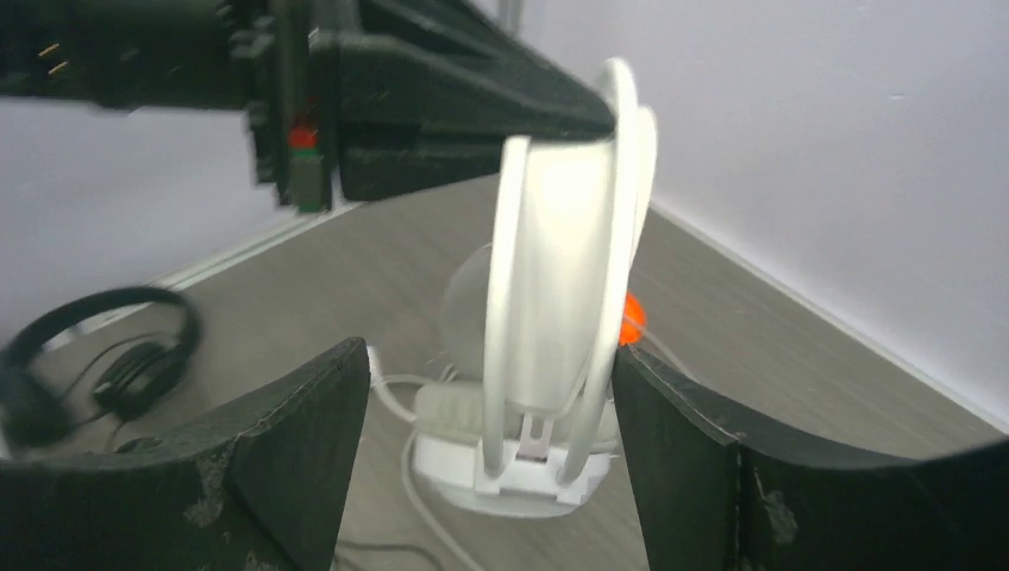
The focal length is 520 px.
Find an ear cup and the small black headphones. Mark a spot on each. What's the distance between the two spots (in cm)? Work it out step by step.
Ear cup: pixel (36, 415), depth ≈ 40.9 cm
Small black headphones: pixel (145, 371), depth ≈ 42.1 cm
Difference in the image plane ≈ 8.7 cm
Depth difference = 42.1 − 40.9 = 1.2 cm
Total distance = √(difference in the image plane² + depth difference²) = √(8.7² + 1.2²) = 8.8 cm
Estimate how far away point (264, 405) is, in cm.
9.6
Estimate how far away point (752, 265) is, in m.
0.651
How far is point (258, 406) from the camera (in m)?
0.095
